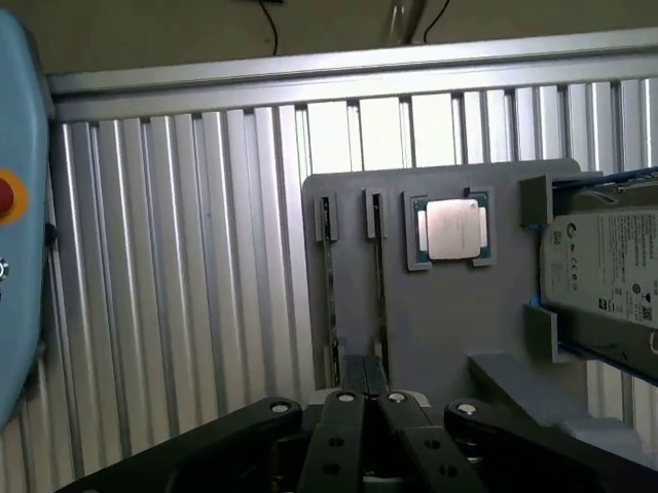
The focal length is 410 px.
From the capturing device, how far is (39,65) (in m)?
0.28

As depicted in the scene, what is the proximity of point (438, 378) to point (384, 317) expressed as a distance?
66mm

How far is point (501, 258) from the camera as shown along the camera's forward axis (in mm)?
303

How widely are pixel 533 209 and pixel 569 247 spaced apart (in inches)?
1.47

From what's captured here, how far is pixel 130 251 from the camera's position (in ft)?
1.04

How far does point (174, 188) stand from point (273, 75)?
0.12m

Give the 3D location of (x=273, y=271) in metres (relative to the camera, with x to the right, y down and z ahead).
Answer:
(-0.042, 0.016, 0.316)

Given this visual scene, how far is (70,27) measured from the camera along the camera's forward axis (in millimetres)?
1183

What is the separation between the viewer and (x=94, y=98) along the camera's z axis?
1.032 feet

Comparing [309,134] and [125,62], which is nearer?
[309,134]

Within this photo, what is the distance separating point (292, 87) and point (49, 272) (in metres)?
0.24

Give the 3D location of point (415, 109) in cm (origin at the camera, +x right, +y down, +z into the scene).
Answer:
(6.7, -10.9, 30.8)

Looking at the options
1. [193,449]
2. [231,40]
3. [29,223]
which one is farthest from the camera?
[231,40]

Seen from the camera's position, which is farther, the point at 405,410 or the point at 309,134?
the point at 309,134

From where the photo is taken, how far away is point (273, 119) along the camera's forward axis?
12.30 inches

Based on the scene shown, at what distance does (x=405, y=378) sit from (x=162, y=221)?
0.22 meters

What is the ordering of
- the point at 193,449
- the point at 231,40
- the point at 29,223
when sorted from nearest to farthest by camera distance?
the point at 193,449 → the point at 29,223 → the point at 231,40

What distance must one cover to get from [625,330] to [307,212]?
211 millimetres

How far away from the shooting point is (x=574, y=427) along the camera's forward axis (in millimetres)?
174

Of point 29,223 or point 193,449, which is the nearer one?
point 193,449

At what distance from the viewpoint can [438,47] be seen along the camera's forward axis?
30.6 centimetres

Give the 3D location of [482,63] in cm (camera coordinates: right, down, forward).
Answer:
(11.9, -14.5, 30.9)

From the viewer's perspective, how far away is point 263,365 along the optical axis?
1.042 feet
